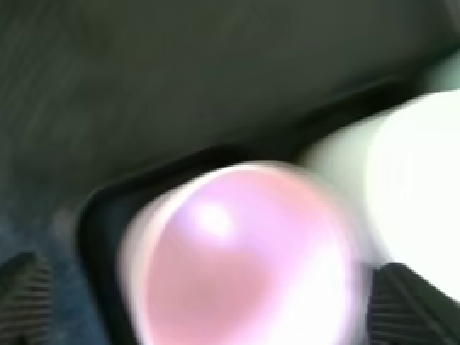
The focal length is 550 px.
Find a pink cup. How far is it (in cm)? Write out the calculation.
Pixel: (241, 288)
Opposite edges: (136, 329), (357, 255)
Size in the image = √((357 - 136)² + (329 - 255)²) = 233 px
Real size ≈ 8.1 cm
Distance from the camera = focal length × real size / size in the image = 550 × 8.1 / 233 = 19.1 cm
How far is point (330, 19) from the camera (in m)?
0.313
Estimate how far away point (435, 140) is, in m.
0.217
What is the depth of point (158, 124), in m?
0.272
